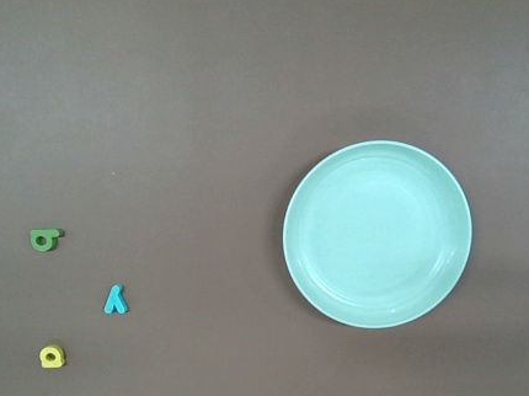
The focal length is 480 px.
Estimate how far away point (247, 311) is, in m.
0.545
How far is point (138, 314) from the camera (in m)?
0.546
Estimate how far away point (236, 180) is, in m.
0.514
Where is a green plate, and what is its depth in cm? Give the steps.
Pixel: (377, 230)
Edges: (309, 302), (444, 167)
Size in pixels = √((444 − 309)² + (302 − 167)²) = 191 px
True size ≈ 19.9 cm
Distance = focal length × true size ÷ size in pixels = 480 × 19.9 ÷ 191 = 50.0 cm
